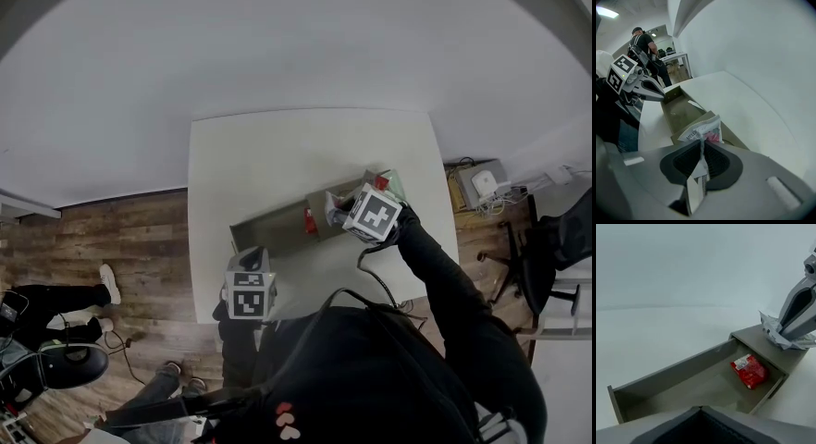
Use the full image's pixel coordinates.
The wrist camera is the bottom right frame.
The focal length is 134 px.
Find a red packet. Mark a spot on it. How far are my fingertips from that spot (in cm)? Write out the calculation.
Where the fingertips would meet: at (708, 403), depth: about 11.0 cm
Red packet: at (751, 371), depth: about 22.7 cm
Forward = object depth - fingertip depth = 22.7 - 11.0 = 11.7 cm
Right of the fingertips: about 8.4 cm
Down from the fingertips: about -0.1 cm
Total distance = sqrt(forward^2 + right^2 + down^2) = sqrt(11.7^2 + 8.4^2 + (-0.1)^2) = 14.4 cm
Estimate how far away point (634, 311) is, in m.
0.39
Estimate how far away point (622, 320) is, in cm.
34.4
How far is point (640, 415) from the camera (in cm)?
15.3
